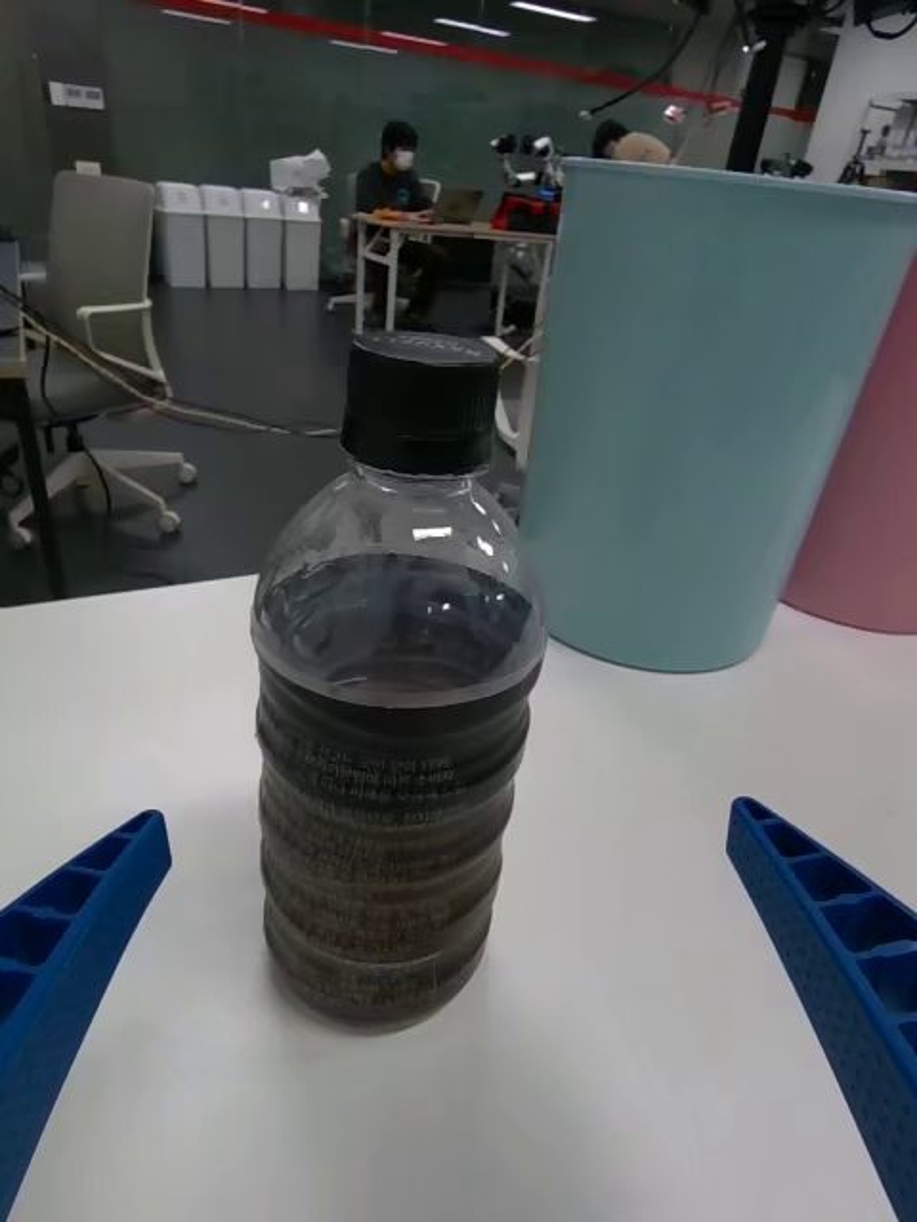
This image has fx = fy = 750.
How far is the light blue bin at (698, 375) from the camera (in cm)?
33.1
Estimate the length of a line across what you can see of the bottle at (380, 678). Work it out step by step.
Actual size ≈ 6.1 cm
Edge pixels: (260, 684), (537, 672)
Apparent size = sqrt((537 - 260)^2 + (684 - 672)^2) = 277 px
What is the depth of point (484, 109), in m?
6.42
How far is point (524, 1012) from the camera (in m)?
0.22
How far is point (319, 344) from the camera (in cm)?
457.9
